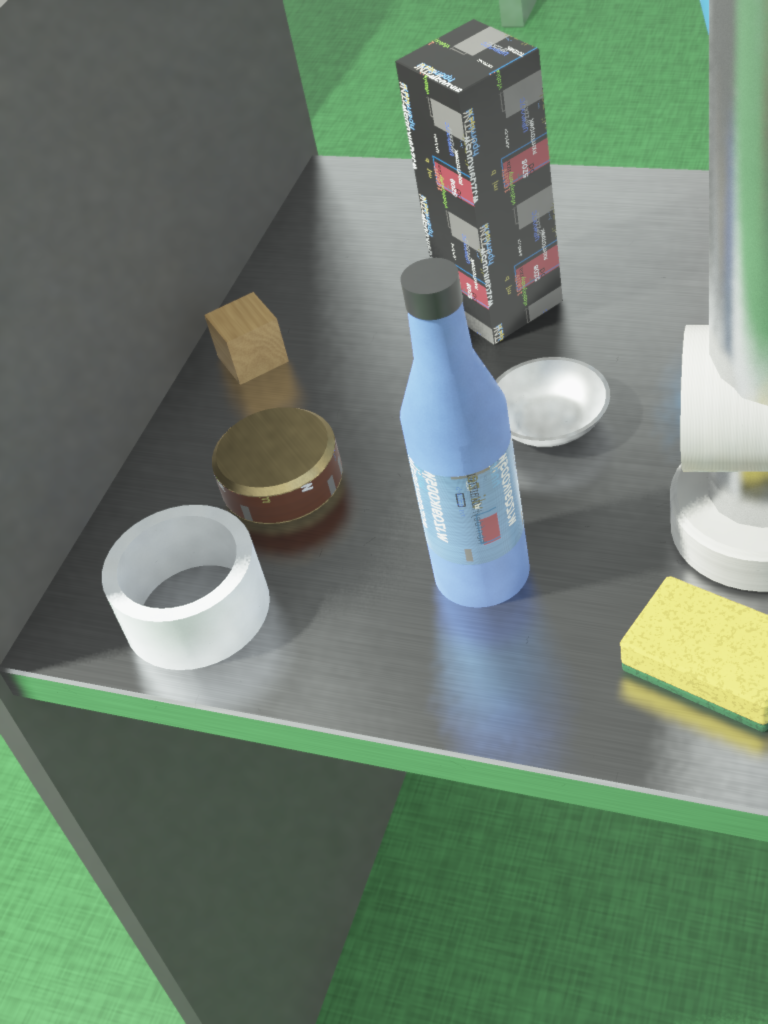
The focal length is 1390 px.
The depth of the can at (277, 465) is 92.0 centimetres.
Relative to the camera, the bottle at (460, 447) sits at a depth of 75.6 centimetres.
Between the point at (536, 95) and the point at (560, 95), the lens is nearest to the point at (536, 95).
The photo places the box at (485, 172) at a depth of 92.4 centimetres.
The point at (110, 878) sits 106.0 centimetres from the camera.
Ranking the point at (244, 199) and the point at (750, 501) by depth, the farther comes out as the point at (244, 199).
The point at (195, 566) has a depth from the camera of 91.7 centimetres.
